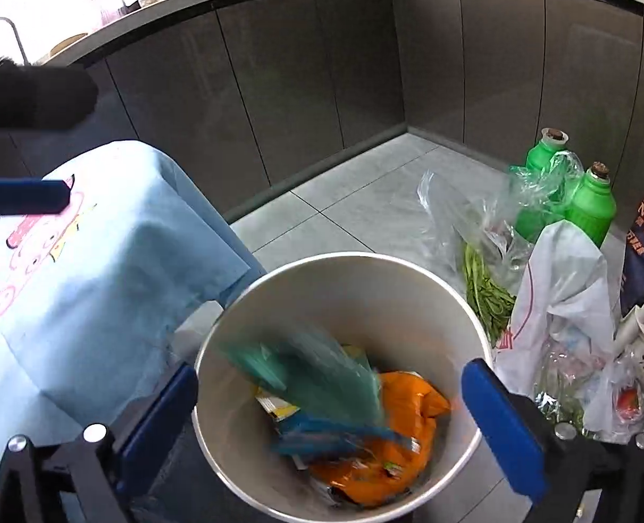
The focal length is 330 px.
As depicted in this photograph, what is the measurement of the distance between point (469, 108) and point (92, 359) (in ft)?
4.107

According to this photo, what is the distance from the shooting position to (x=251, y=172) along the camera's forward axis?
1.066 metres

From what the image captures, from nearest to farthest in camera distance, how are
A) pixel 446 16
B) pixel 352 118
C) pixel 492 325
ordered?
pixel 492 325 → pixel 446 16 → pixel 352 118

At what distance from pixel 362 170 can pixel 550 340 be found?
0.892 metres

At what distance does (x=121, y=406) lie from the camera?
12.6cm

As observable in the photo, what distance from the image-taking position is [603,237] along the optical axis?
0.492 meters

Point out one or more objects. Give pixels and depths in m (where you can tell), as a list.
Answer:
- white bag [565,289]: 0.504 m
- teal-green wrapper [320,374]
- orange wrapper [400,427]: 0.241 m
- light blue cartoon cloth [65,300]: 0.140 m
- white round trash bin [277,310]: 0.266 m

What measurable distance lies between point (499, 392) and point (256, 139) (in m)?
1.059

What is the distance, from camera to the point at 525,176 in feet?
1.942

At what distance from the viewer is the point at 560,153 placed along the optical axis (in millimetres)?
490

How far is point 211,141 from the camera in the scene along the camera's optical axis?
3.023 ft

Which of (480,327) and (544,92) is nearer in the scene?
(480,327)

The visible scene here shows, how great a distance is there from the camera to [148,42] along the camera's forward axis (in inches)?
25.24

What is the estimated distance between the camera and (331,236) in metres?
0.982

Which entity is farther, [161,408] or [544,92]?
[544,92]

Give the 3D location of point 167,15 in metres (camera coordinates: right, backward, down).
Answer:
(-0.423, -0.623, -0.669)

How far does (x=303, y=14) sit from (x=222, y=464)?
113.3cm

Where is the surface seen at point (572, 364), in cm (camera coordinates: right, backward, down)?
(53.5, -52.3, 21.8)
